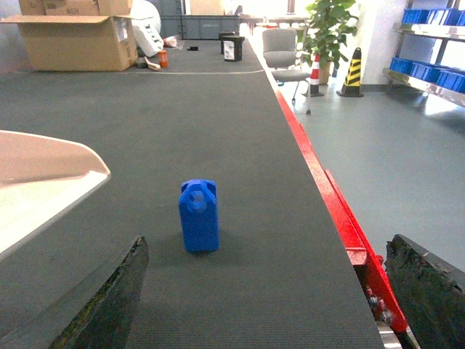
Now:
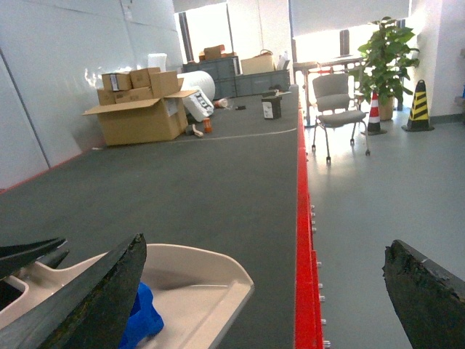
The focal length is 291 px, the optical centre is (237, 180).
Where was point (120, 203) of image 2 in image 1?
[82, 126]
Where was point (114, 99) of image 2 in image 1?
[43, 10]
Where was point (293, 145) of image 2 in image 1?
[264, 83]
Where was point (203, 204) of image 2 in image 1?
[188, 129]
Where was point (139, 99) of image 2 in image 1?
[80, 14]
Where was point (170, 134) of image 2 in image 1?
[119, 63]
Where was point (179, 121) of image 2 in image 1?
[129, 50]
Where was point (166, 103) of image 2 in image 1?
[116, 24]
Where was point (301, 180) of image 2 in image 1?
[288, 113]
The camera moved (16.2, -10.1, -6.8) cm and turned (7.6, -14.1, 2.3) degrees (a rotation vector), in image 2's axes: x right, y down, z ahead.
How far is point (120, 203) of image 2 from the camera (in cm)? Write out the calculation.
In image 1: (82, 126)
Lens distortion: small
Corrected for the turn = (82, 126) rotated by (-7.6, 14.1, -2.3) degrees = (165, 173)
Parallax in x = 165 - 120 = 45 px
Pixels from centre = 165 - 237 = -72 px
Depth = (focal length * move right - pixels from centre * move ahead) / parallax = (291 * 16.2 - (-72) * (-6.8)) / 45 = (4714.2 - 489.6) / 45 = 4224.6 / 45 = 93.9 cm
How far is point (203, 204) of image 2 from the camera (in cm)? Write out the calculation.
In image 1: (188, 129)
Lens distortion: small
Corrected for the turn = (188, 129) rotated by (-7.6, 14.1, -2.3) degrees = (259, 169)
Parallax in x = 259 - 203 = 56 px
Pixels from centre = 259 - 237 = 22 px
Depth = (focal length * move right - pixels from centre * move ahead) / parallax = (291 * 16.2 - 22 * (-6.8)) / 56 = (4714.2 - (-149.6)) / 56 = 4863.8 / 56 = 86.9 cm
